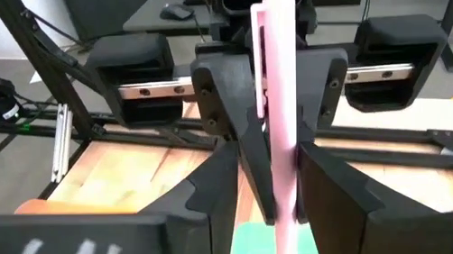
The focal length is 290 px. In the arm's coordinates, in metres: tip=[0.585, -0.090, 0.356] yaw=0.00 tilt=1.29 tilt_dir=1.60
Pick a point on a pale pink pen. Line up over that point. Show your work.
Pale pink pen: at (271, 13)
Spot straight below the gripper: (274, 193)
Offset right in the picture ≈ 0.003 m
Offset up in the picture ≈ 0.020 m
Picture right, in the arm's axes = (cos(yaw), sin(yaw)) = (cos(0.00), sin(0.00)) = (1.000, 0.000)
Picture up, in the arm's axes = (-sin(yaw), cos(yaw)) = (0.000, 1.000)
Move = offset right × picture right + offset up × picture up = 0.003 × (1.000, 0.000) + 0.020 × (0.000, 1.000) = (0.003, 0.020) m
New position = tip + move = (0.585, -0.090) + (0.003, 0.020) = (0.588, -0.070) m
Distance to move = √(0.003² + 0.020²) = 0.02022 m
Lined up before moving (within 0.02 m)? 0.02022 ≥ 0.02, so no
